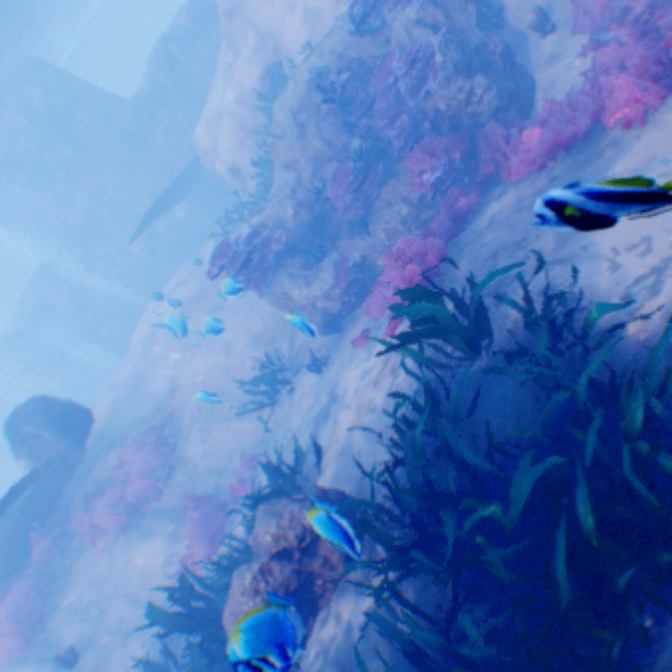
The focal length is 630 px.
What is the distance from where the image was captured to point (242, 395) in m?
16.1

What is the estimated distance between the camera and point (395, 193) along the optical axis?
39.4 feet

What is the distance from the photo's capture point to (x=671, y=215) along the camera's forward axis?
20.1ft

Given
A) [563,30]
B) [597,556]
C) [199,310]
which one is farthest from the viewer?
[199,310]

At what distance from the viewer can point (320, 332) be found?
13764 mm

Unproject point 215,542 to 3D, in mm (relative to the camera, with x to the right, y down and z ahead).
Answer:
(-2252, 4030, 13402)

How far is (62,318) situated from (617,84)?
30579mm

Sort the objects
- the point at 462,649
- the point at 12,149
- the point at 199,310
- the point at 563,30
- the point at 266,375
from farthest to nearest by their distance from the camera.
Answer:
1. the point at 12,149
2. the point at 199,310
3. the point at 266,375
4. the point at 563,30
5. the point at 462,649

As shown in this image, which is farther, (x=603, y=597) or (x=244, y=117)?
(x=244, y=117)

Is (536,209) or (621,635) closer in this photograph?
(536,209)

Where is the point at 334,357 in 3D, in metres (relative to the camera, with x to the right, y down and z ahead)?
(0.05, 0.41, 13.12)

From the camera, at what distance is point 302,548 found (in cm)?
715

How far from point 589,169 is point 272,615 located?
6.49m

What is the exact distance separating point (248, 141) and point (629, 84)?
1403cm

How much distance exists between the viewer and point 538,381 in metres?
5.83

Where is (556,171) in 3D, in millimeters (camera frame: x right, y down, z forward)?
(3086, -2304, 8356)

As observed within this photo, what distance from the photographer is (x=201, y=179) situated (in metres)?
28.8

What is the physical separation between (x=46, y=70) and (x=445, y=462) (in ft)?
102

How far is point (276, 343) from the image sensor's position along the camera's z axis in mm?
16145

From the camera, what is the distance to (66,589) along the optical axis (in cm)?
1579

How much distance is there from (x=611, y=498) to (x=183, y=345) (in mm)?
14705

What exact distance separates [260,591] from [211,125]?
60.5 ft

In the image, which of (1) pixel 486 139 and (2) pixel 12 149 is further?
(2) pixel 12 149
